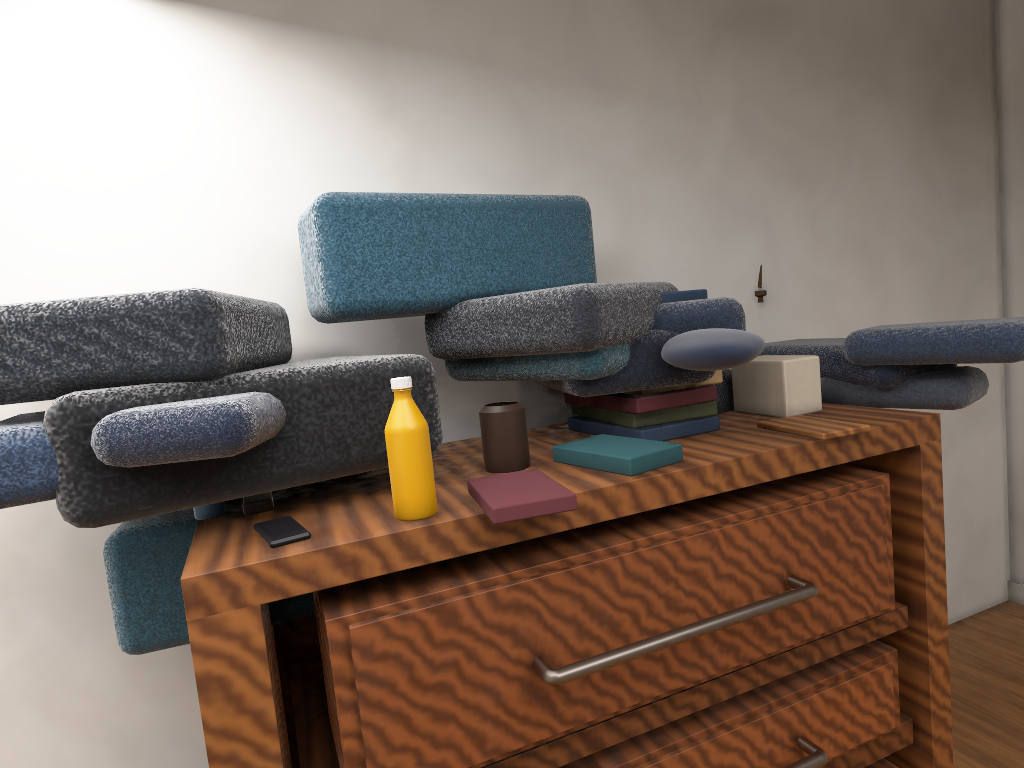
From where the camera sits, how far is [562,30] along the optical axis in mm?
1795

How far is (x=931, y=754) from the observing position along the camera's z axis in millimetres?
1428

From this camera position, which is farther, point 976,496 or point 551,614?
point 976,496

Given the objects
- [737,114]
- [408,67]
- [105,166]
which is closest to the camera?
[105,166]

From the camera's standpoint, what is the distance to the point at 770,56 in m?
2.09

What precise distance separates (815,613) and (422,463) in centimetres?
86.2

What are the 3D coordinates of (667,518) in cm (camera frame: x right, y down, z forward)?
(29.3, 25.3, 118.0)

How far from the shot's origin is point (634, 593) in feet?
3.53

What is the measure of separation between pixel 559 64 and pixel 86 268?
1328 mm

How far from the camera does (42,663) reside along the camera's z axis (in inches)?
54.33

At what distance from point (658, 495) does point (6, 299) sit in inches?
55.00

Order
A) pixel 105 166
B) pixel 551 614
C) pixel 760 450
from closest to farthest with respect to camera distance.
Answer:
1. pixel 551 614
2. pixel 760 450
3. pixel 105 166

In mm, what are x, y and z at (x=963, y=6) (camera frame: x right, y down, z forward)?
(1769, -1479, 2454)

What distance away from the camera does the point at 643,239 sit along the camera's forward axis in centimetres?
193.2

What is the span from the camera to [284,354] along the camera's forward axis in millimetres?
1331

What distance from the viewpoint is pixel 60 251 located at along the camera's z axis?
1.36m

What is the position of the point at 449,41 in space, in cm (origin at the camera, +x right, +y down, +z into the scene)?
(-16.7, -91.2, 166.9)

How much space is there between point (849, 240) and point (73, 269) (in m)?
2.38

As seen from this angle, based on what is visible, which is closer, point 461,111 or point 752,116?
point 461,111

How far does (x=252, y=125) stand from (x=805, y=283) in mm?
1813

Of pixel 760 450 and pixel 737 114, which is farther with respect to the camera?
pixel 737 114

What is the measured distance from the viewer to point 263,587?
0.85 metres

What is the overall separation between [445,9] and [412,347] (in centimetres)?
90.0
